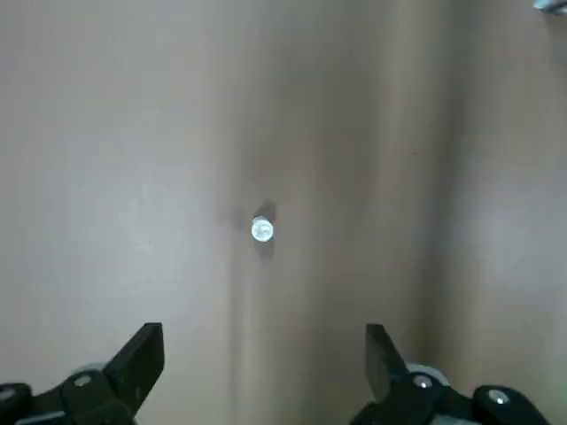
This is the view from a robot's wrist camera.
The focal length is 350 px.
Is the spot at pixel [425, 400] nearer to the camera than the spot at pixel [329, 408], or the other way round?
The spot at pixel [425, 400].
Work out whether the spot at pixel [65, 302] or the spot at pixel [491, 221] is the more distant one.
Farther: the spot at pixel [491, 221]
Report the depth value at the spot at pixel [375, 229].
Roughly 62.4 centimeters.
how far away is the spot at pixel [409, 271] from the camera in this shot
It's about 65.3 centimeters away.
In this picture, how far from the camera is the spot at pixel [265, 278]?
60.0 centimeters from the camera.
